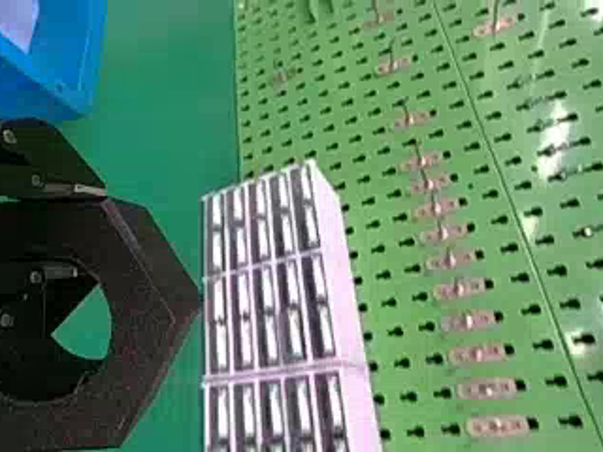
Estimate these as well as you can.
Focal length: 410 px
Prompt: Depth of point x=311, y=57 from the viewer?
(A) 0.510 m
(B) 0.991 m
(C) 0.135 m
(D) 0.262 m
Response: (B) 0.991 m

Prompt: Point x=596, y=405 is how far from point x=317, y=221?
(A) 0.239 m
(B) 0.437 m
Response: (B) 0.437 m

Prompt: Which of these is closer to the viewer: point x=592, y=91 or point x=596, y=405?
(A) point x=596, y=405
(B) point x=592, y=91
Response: (A) point x=596, y=405

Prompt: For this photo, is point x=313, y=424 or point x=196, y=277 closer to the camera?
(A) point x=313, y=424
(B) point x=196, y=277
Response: (A) point x=313, y=424

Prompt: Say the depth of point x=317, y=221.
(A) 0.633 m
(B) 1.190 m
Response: (A) 0.633 m

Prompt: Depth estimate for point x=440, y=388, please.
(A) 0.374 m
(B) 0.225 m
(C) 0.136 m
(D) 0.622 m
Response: (D) 0.622 m

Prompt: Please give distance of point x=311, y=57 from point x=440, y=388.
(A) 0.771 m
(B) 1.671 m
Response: (A) 0.771 m

